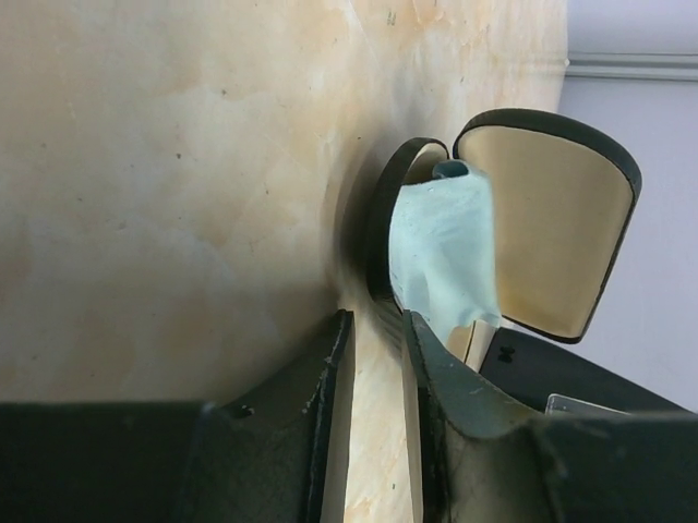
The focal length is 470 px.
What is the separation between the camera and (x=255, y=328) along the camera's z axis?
115mm

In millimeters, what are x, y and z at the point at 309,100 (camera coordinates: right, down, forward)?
(-10, -39, 116)

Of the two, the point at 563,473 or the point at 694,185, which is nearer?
the point at 563,473

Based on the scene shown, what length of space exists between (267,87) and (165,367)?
0.061 m

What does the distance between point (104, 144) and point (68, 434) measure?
52mm

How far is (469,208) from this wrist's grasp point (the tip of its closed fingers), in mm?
51

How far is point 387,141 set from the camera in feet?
0.529

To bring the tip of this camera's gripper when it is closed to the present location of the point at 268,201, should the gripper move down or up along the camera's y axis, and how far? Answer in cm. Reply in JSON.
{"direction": "up", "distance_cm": 3.3}

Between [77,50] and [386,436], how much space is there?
0.662ft

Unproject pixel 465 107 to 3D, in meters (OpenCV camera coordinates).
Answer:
(0.059, -0.078, 0.234)

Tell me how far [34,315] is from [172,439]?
0.046m

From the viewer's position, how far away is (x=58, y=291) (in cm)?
7.1

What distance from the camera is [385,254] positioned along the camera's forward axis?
14.8cm

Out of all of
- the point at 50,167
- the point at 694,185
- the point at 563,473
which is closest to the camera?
the point at 563,473

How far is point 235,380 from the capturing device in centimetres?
11.2

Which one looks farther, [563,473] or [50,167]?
[50,167]

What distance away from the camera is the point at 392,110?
0.159 m

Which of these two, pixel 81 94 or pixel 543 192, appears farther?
pixel 543 192

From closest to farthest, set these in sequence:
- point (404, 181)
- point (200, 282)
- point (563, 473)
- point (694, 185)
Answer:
point (563, 473), point (200, 282), point (404, 181), point (694, 185)

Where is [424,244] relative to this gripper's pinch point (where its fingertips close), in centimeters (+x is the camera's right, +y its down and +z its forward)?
(1.7, -2.5, 1.2)

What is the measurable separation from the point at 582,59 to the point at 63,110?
75.6 centimetres

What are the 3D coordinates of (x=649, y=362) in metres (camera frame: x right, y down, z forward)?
(0.411, 0.138, 0.616)

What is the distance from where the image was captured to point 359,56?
0.437 ft

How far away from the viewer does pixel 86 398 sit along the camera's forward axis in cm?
7.8

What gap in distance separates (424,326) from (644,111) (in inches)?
27.32

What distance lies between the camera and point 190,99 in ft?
0.278

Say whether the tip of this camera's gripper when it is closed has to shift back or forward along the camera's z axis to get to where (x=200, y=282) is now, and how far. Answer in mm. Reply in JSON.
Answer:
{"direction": "back", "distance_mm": 53}
